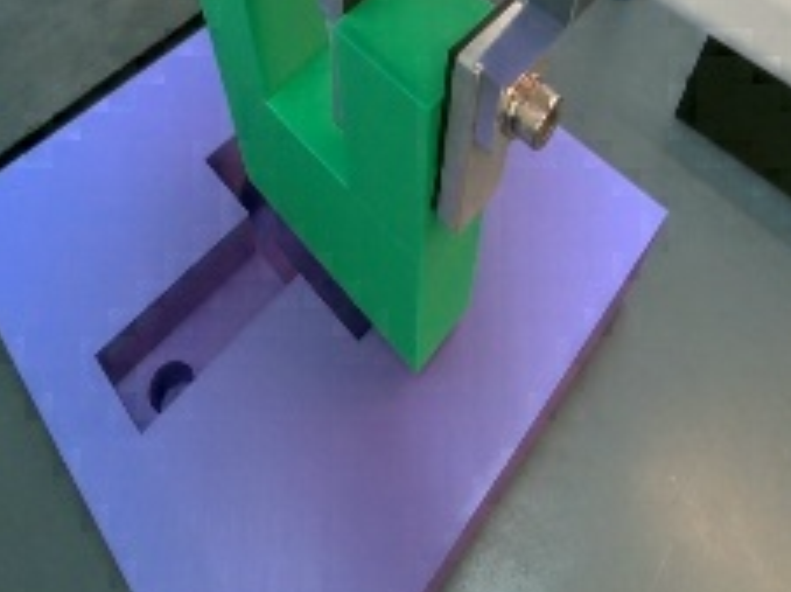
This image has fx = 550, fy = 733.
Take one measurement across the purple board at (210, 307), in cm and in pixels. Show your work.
Physical size: about 23.6 cm
Edge pixels: (4, 175), (493, 489)
Size in the image = sqrt((493 - 4)^2 + (489 - 175)^2) = 581 px
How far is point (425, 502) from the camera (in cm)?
18.4
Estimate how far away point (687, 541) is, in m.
0.230
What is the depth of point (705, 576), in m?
0.224
